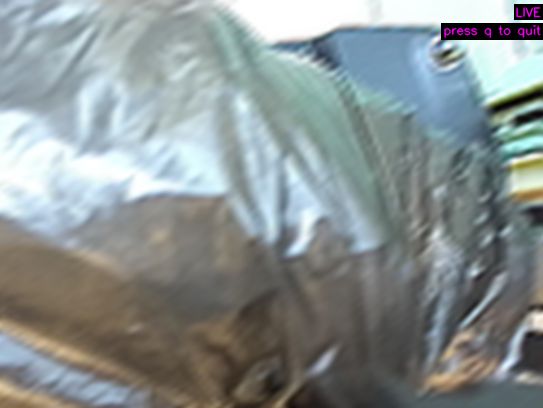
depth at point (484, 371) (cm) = 16.0
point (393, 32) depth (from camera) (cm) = 58.3
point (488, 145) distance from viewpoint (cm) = 59.7
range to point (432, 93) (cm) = 58.7
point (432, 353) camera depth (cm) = 13.9
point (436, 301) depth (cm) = 14.0
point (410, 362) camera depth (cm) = 13.6
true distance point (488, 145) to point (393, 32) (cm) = 21.9
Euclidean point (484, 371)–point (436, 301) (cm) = 4.7
